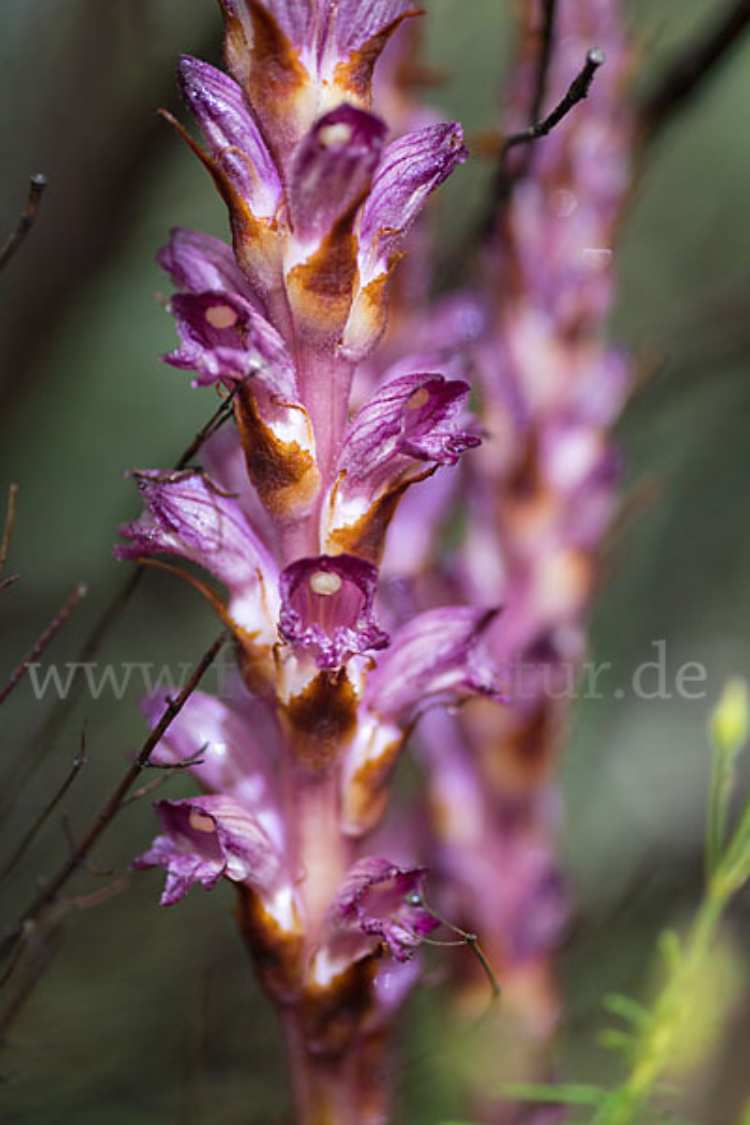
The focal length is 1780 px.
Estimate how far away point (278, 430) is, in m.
0.138
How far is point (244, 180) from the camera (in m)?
0.138
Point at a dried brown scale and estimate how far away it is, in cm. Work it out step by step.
Position in the image: (274, 462)
Edge pixels: (237, 396), (302, 509)
Apparent size = √((302 − 237)² + (509 − 396)²) = 130 px
True size ≈ 1.0 cm
Depth = focal length × true size ÷ apparent size = 1780 × 1.0 ÷ 130 = 13.7 cm
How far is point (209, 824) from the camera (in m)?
0.146
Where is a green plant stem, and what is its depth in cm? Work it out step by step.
Position in the image: (666, 1015)
Edge pixels: (617, 1124), (724, 882)
Apparent size = √((724 − 617)² + (1124 − 882)²) = 265 px
True size ≈ 2.4 cm
Depth = focal length × true size ÷ apparent size = 1780 × 2.4 ÷ 265 = 16.1 cm
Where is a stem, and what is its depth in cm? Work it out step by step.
Position in the image: (315, 842)
Edge pixels: (308, 771), (317, 942)
Apparent size = √((317 − 308)² + (942 − 771)²) = 171 px
True size ≈ 1.4 cm
Depth = focal length × true size ÷ apparent size = 1780 × 1.4 ÷ 171 = 14.6 cm
